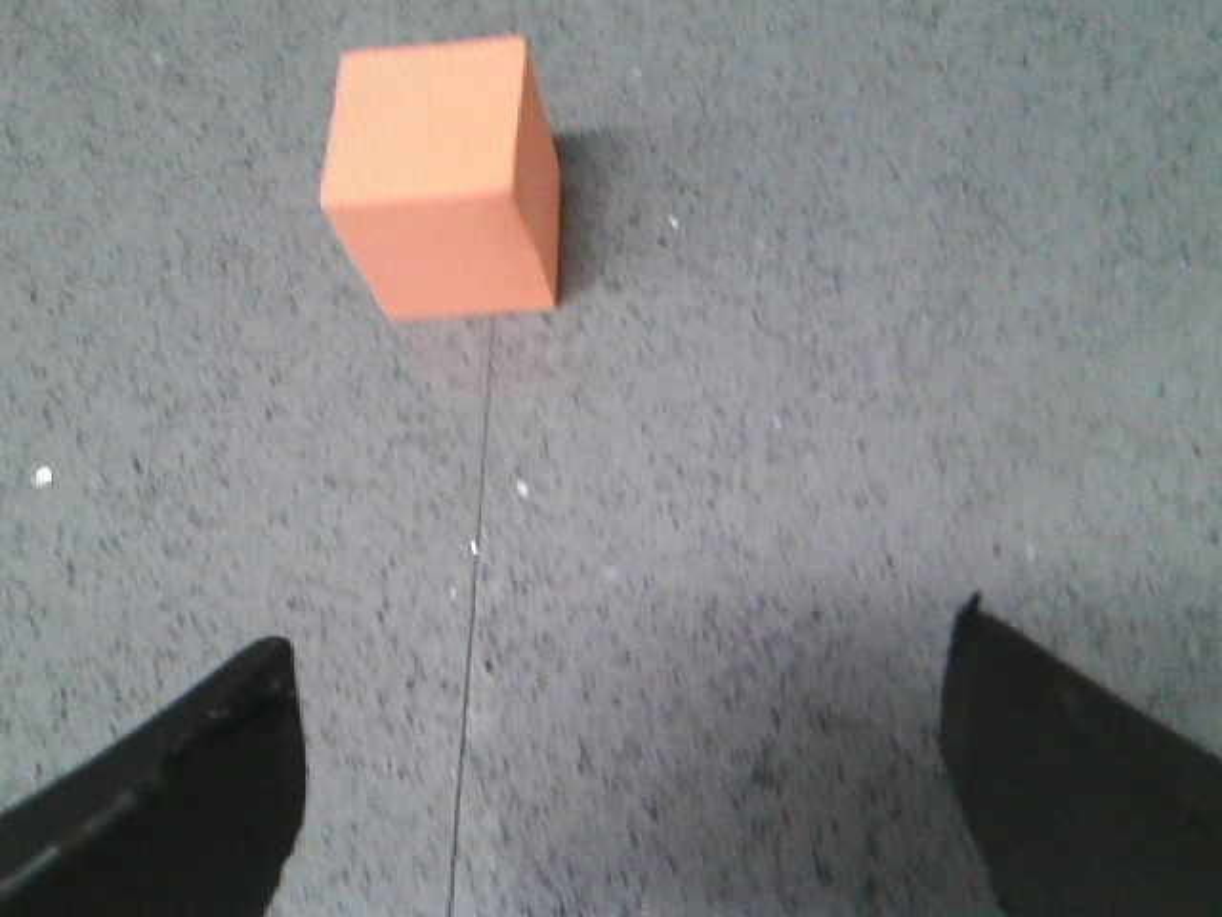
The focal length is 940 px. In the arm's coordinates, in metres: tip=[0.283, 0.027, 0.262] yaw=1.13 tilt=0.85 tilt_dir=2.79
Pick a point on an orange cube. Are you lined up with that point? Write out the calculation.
Orange cube: pixel (443, 167)
Spot straight below the gripper: (690, 826)
Gap right in the picture: about -0.059 m
Gap up in the picture: about 0.178 m
Picture right, in the arm's axes = (cos(yaw), sin(yaw)) = (cos(1.13), sin(1.13)) = (0.427, 0.904)
Picture up, in the arm's axes = (-sin(yaw), cos(yaw)) = (-0.904, 0.427)
Move = gap right * picture right + gap up * picture up = -0.059 * (0.427, 0.904) + 0.178 * (-0.904, 0.427) = (-0.186, 0.023) m
Goal = tip + move = (0.283, 0.027) + (-0.186, 0.023) = (0.097, 0.050) m
Length of the move = sqrt((-0.186)^2 + 0.023^2) = 0.187 m
Lined up (within 0.02 m)? 0.187 >= 0.02, so no
